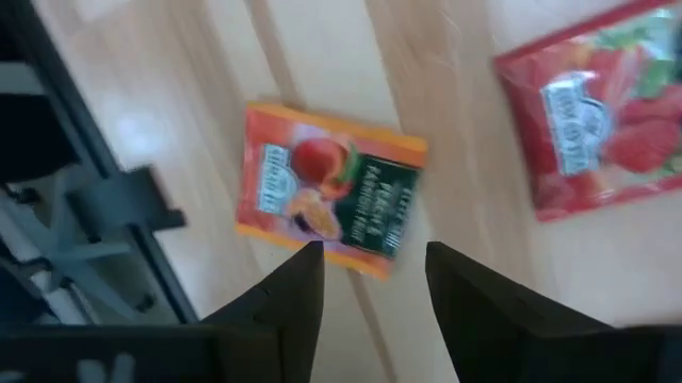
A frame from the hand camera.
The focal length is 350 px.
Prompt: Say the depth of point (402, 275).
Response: I'd say 15.8 cm.

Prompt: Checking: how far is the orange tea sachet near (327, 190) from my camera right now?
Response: Somewhere near 14.8 cm.

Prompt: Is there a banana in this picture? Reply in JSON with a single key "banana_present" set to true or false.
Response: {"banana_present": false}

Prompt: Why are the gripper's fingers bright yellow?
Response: The gripper's fingers are actually black, not yellow.

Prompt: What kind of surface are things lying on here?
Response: A light wooden surface

